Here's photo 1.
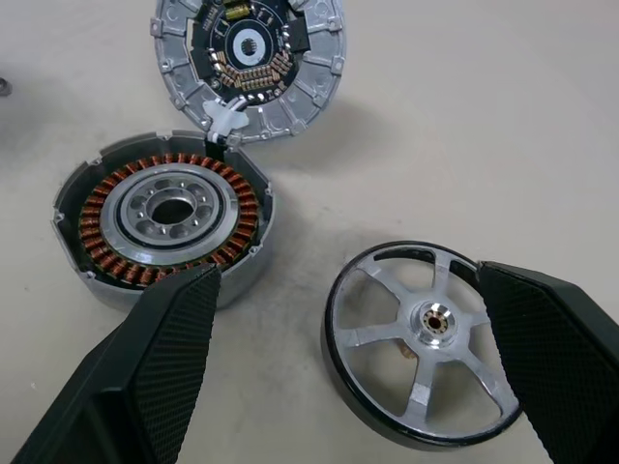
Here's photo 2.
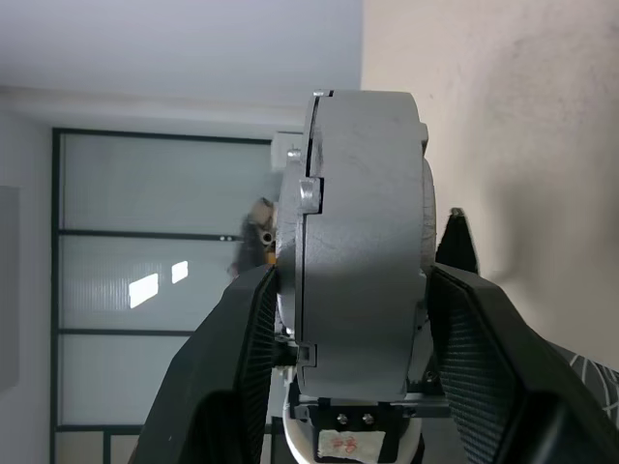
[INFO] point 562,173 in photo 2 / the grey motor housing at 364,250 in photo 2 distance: 147 mm.
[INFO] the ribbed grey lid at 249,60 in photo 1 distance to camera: 185 mm.
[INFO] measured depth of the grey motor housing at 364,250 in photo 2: 84 mm.
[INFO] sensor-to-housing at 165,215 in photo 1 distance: 175 mm.
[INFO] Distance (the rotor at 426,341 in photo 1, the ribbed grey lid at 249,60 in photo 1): 151 mm.
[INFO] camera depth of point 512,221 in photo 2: 217 mm.
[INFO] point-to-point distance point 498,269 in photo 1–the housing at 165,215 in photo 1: 139 mm.
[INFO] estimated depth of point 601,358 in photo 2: 156 mm.
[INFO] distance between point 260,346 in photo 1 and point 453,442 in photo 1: 80 mm.
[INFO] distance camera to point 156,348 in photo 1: 64 mm.
